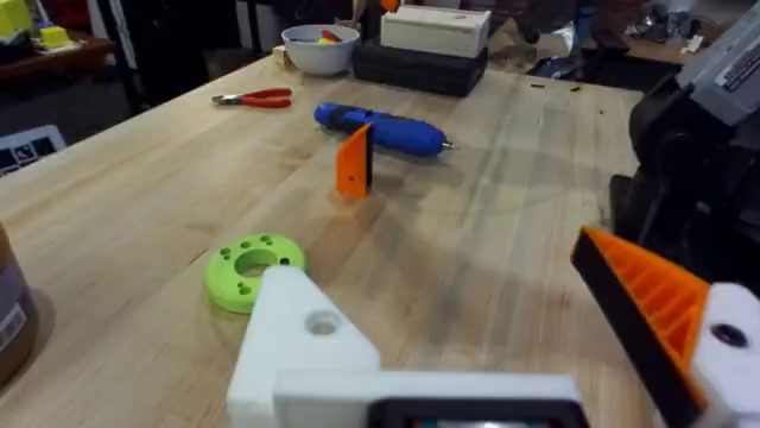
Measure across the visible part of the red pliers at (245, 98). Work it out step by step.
True size: about 12.9 cm
Opposite edges: (213, 98), (289, 98)
Size in pixels = 289 - 213 = 76 px
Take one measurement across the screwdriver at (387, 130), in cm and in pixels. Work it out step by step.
True size: about 21.7 cm
Opposite edges: (314, 112), (454, 147)
Size in pixels = sqrt((454 - 314)^2 + (147 - 112)^2) = 144 px
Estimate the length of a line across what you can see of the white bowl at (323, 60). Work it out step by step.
True size: about 12.5 cm
Opposite edges: (286, 50), (352, 50)
Size in pixels = 352 - 286 = 66 px
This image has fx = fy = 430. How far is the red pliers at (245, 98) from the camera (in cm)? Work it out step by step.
Distance = focal length * true size / size in pixels = 430 * 12.9 / 76 = 73.0 cm
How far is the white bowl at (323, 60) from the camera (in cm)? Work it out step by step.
Distance = focal length * true size / size in pixels = 430 * 12.5 / 66 = 81.4 cm
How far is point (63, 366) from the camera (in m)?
0.324
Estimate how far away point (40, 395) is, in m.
0.305
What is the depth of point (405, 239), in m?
0.454
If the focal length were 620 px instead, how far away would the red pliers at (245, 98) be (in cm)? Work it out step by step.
Distance = focal length * true size / size in pixels = 620 * 12.9 / 76 = 105.2 cm
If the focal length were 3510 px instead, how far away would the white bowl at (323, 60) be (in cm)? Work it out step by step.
Distance = focal length * true size / size in pixels = 3510 * 12.5 / 66 = 664.8 cm
